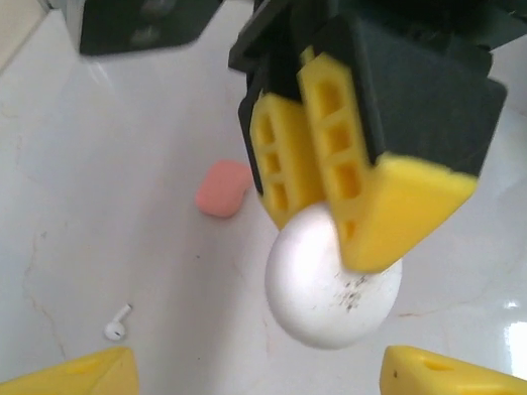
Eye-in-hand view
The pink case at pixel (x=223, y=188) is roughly 4.4cm across.
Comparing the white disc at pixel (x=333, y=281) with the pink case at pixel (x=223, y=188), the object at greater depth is the pink case.
